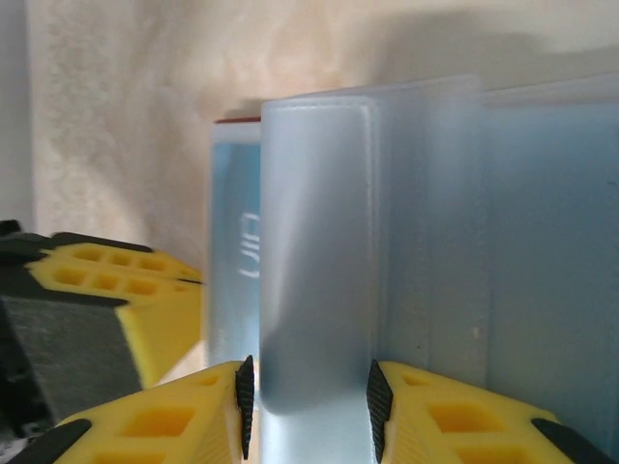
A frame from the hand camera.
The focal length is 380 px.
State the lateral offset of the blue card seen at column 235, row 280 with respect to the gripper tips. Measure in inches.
1.0 inches left

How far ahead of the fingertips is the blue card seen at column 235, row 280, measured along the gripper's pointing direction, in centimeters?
4.4 centimeters

